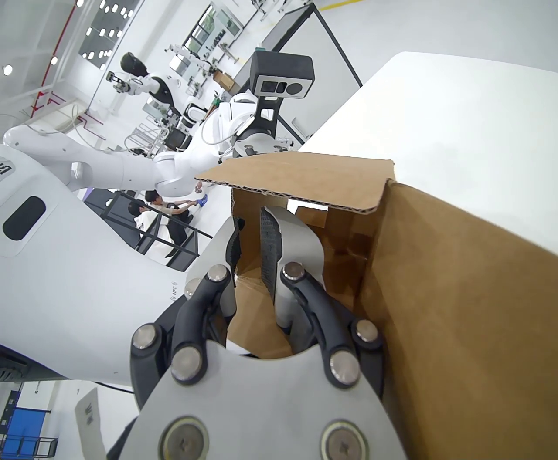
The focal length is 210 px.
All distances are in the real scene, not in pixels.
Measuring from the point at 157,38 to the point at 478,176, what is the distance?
7010mm

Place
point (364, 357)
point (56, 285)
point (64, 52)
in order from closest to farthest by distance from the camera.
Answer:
point (364, 357) < point (56, 285) < point (64, 52)

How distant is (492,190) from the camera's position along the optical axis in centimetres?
30.6

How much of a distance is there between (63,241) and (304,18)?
105.5 cm

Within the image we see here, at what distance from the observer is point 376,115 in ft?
1.912

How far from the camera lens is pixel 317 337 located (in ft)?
0.214

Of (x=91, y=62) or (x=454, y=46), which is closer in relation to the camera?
(x=454, y=46)

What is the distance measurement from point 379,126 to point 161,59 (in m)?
6.549

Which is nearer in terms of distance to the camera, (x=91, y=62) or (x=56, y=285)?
(x=56, y=285)

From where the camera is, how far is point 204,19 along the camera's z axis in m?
4.650

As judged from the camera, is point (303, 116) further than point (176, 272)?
Yes

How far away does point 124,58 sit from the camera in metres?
1.729

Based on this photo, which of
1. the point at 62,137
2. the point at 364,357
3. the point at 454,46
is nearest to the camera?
the point at 364,357

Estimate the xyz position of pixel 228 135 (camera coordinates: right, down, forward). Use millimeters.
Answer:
(-74, -149, 356)

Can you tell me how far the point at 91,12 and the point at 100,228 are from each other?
7104mm

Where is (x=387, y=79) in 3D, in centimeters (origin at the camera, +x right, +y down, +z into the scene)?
(36.2, -44.6, 62.1)

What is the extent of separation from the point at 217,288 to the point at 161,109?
5481 millimetres

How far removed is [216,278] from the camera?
86 mm

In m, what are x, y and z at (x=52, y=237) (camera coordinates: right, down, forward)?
(-0.270, 0.017, 0.246)

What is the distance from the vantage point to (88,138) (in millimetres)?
4983

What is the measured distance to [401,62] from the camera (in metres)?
0.602

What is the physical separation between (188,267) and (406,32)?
9.021 feet

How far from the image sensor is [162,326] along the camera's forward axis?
7.4 cm
